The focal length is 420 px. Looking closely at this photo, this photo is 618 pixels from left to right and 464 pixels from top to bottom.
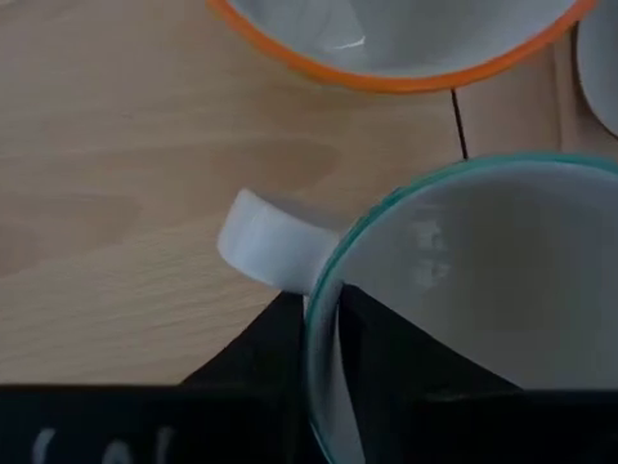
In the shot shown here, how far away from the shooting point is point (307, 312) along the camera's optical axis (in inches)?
3.57

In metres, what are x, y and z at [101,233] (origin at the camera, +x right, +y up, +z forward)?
(-0.091, -0.001, 0.178)

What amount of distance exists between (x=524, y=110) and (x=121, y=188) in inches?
7.43

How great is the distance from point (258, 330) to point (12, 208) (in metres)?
0.156

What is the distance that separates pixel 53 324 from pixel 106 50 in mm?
122

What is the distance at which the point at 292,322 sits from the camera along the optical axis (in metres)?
0.082

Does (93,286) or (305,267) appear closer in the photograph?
(305,267)

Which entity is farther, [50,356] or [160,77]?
[50,356]

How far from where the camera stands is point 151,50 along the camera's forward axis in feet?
0.540

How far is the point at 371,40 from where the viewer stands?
0.167m

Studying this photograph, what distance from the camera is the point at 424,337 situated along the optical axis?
7.6 cm

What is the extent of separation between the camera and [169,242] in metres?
0.180

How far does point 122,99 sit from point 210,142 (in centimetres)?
4.0

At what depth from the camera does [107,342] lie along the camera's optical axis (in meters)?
0.187

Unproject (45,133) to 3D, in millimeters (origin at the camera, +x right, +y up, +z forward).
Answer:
(-111, 41, 169)

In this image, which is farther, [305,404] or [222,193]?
[222,193]

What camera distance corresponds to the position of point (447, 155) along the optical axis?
178mm

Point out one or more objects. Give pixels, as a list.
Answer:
- white handle [269,244]
